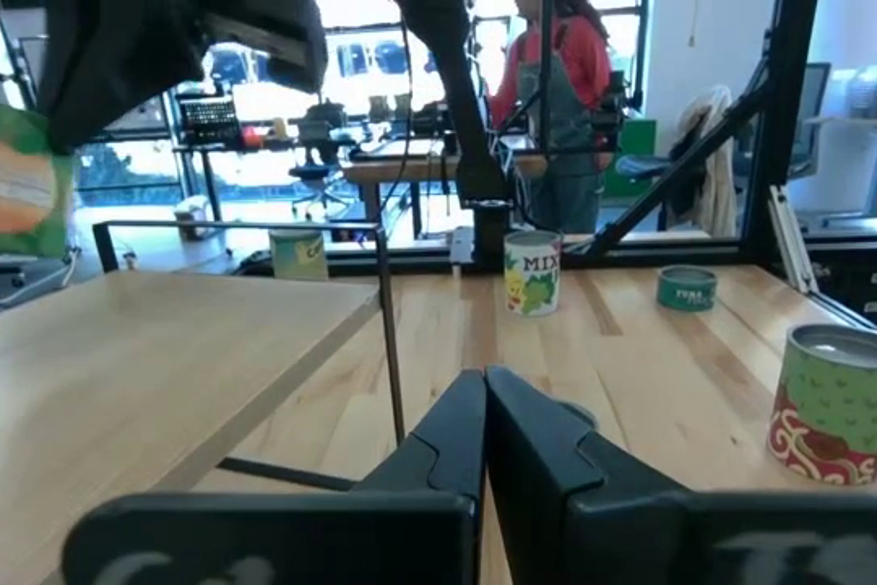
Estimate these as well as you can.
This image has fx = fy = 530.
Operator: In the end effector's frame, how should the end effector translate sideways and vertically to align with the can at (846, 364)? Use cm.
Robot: right: 23.1 cm, then down: 8.5 cm
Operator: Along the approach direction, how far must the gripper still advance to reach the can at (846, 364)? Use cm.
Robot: 17.7 cm
